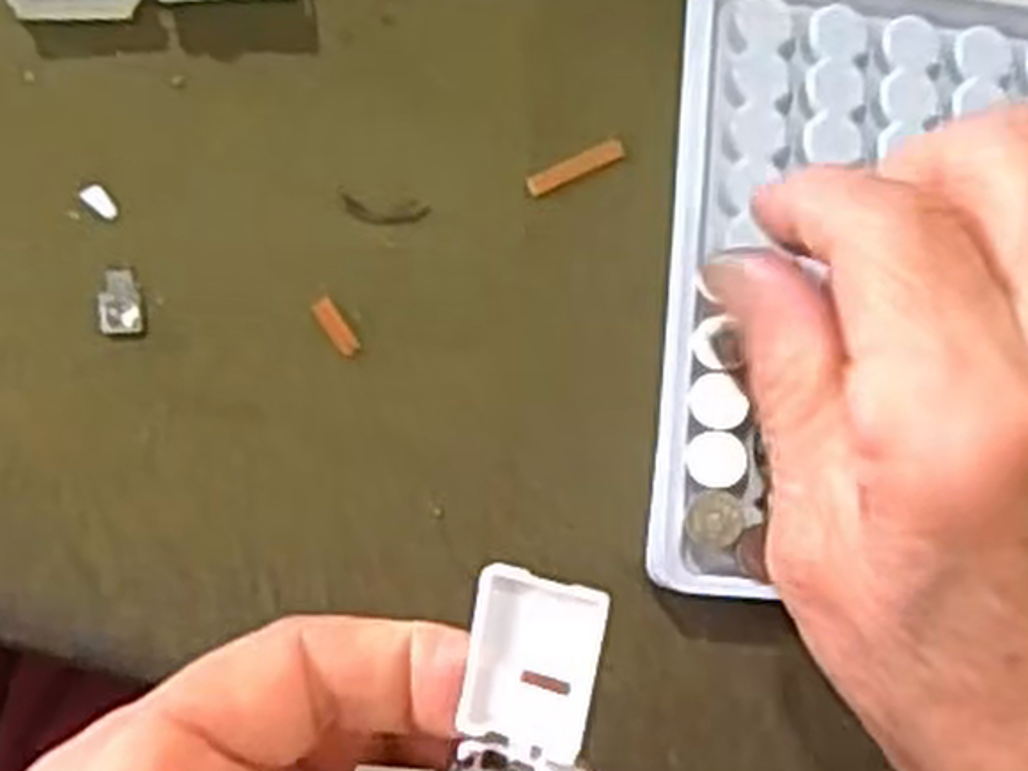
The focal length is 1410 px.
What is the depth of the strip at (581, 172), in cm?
29.0
